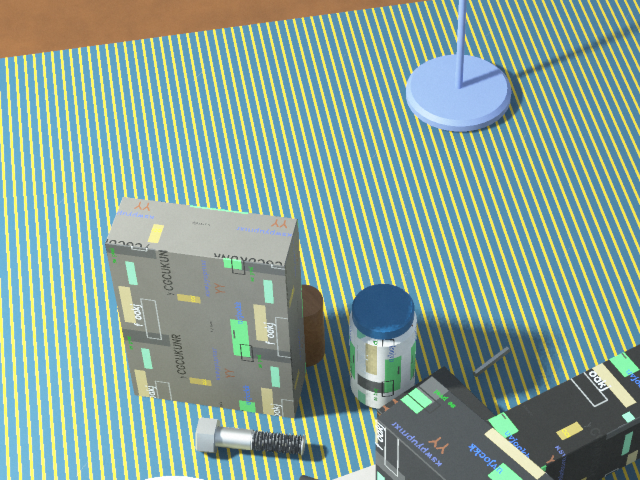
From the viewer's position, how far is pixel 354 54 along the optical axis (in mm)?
1838

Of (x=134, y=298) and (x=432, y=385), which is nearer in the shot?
(x=432, y=385)

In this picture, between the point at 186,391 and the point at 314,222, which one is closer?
the point at 186,391

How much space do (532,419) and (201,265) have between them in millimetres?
329

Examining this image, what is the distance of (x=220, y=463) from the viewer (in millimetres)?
1456

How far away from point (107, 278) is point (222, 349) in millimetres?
237

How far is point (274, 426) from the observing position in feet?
4.864

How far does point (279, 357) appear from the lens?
1418mm

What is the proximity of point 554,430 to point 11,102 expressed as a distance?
2.563ft

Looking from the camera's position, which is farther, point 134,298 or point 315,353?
point 315,353

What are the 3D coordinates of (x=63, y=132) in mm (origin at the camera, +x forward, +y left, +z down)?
(1761, 294, -123)

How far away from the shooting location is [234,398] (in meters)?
1.482

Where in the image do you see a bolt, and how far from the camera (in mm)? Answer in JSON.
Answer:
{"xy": [244, 439], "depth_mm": 1445}

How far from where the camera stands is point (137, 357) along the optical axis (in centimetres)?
146.2

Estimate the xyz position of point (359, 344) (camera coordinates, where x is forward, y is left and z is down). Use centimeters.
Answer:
(142.6, -3.7, 9.7)

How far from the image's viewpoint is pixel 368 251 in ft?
5.343

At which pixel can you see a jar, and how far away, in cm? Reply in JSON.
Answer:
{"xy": [382, 344], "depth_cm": 141.2}

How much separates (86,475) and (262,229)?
0.304 m

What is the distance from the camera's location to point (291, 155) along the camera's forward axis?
1727mm
